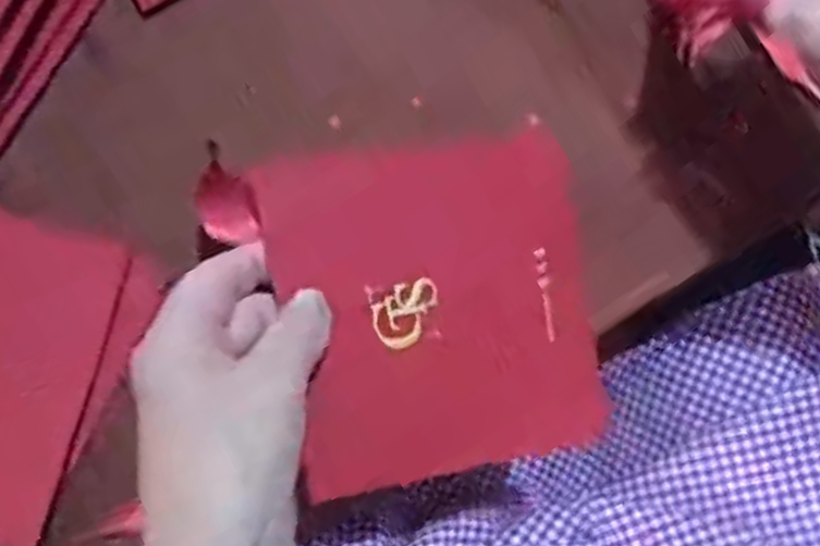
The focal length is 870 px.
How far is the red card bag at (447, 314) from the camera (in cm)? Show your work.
Edge pixels: (401, 148), (462, 470)
True size ≈ 14.0 cm
Apparent size = √((462 − 401)² + (470 − 148)²) = 328 px
Distance from the camera = focal length × true size / apparent size = 870 × 14.0 / 328 = 37.1 cm
